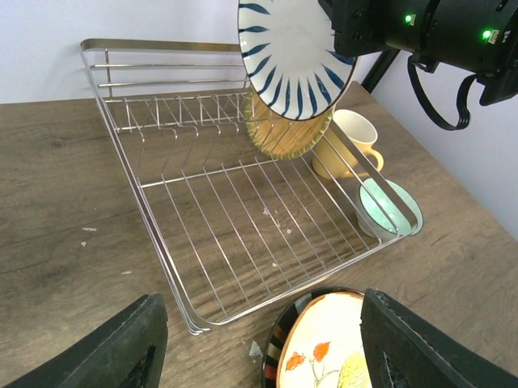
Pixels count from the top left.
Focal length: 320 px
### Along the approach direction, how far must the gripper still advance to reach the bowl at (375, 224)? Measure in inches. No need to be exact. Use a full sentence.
To be level with the bowl at (375, 224), the gripper must still advance 13 in.

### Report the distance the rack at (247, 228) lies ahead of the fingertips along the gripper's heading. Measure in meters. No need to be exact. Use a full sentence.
Along the tool axis, the rack at (247, 228) sits beyond the tool tip by 0.31 m.

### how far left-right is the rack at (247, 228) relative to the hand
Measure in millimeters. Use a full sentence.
Lining my fingers up with the rack at (247, 228) takes a sideways move of 22 mm to the left.

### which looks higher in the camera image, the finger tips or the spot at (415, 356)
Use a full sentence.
In the camera image, the finger tips appear higher than the spot at (415, 356).

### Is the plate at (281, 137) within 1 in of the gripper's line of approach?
No

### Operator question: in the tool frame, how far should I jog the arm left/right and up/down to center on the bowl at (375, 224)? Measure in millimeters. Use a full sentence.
To line the gripper up with the bowl at (375, 224) in its own frame, it should move 165 mm to the right and 161 mm down.

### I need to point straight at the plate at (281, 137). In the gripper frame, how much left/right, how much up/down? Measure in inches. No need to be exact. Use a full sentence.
In the gripper's frame, pointing the fingers straight at the plate at (281, 137) calls for a shift of 1 in to the right and 2 in down.

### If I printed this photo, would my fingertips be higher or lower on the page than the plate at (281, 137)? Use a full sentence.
In the photo, the fingertips appear lower than the plate at (281, 137).

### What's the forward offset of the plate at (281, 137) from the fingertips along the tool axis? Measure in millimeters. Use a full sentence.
Along the tool axis, the plate at (281, 137) sits beyond the tool tip by 417 mm.

